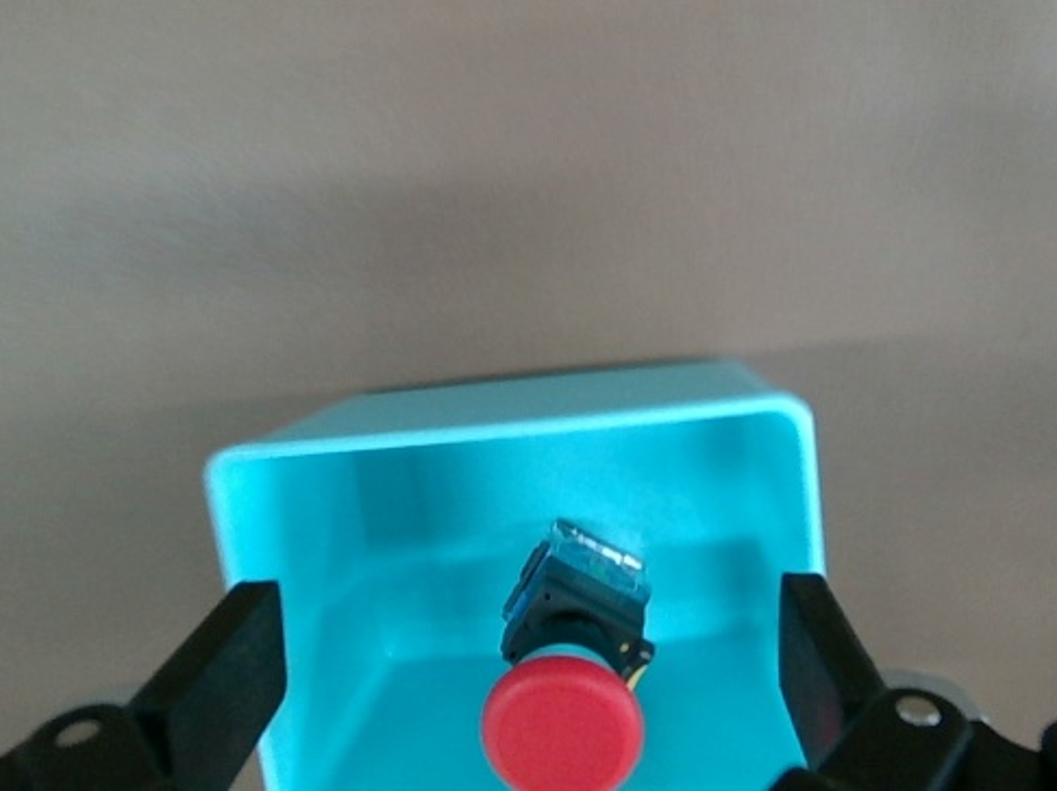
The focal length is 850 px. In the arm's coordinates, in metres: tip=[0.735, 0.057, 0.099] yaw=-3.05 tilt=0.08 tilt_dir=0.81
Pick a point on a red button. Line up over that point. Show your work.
Red button: at (564, 724)
Spot straight below the gripper: (577, 424)
Gap right in the image ≈ 0.003 m
Gap up in the image ≈ -0.048 m
Image right, in the arm's axes = (cos(yaw), sin(yaw)) = (cos(-3.05), sin(-3.05)) = (-0.996, -0.091)
Image up, in the arm's axes = (-sin(yaw), cos(yaw)) = (0.091, -0.996)
Move = gap right × image right + gap up × image up = 0.003 × (-0.996, -0.091) + (-0.048) × (0.091, -0.996) = (-0.007, 0.048) m
Target = tip + move = (0.735, 0.057) + (-0.007, 0.048) = (0.728, 0.105) m
Distance to move = √((-0.007)² + 0.048²) = 0.049 m
Lined up to begin with (within 0.02 m)? 0.049 ≥ 0.02, so no
